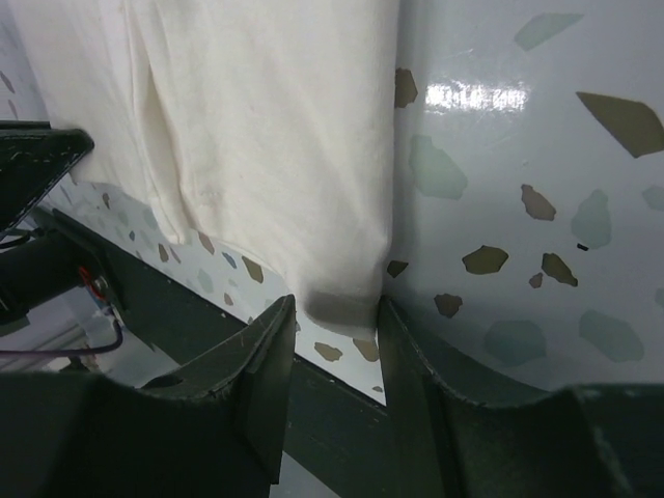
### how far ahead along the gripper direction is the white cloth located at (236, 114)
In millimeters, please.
45 millimetres

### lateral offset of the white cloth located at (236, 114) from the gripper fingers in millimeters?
35 millimetres left

